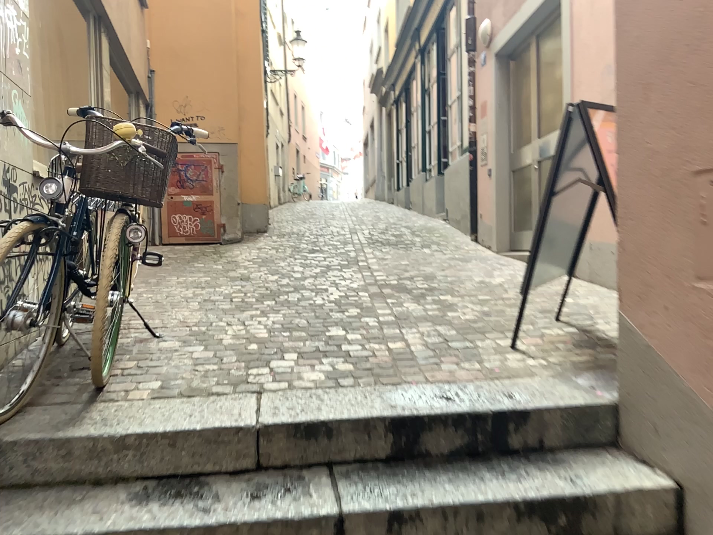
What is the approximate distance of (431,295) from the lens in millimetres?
4180

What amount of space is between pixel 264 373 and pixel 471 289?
2246 millimetres

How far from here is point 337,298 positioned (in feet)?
13.6

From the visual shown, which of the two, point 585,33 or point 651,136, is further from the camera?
point 585,33

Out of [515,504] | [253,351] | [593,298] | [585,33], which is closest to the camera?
[515,504]

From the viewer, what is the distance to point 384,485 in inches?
71.0

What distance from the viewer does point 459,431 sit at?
2008 millimetres

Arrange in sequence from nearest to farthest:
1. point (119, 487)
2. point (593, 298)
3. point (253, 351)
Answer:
point (119, 487) → point (253, 351) → point (593, 298)

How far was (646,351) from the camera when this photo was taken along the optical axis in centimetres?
191

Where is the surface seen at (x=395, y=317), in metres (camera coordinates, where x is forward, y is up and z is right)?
(3.56, -0.30, 0.27)

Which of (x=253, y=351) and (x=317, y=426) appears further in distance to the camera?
(x=253, y=351)

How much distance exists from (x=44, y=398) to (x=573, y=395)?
1.97 m

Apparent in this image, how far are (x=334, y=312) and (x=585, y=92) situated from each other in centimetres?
253

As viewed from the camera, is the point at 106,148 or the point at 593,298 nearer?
the point at 106,148

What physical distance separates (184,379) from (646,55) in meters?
2.04

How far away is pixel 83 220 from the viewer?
2.61m

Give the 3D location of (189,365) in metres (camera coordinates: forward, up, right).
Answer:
(2.63, -0.43, -0.71)

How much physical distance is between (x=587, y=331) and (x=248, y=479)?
2.01 m

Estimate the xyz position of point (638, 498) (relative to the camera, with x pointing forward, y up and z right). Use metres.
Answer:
(1.74, -0.67, 0.84)

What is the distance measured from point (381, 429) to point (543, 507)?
0.54 m

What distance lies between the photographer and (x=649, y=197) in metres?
1.87

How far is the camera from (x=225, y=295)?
13.7 ft

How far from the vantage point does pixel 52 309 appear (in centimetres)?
221
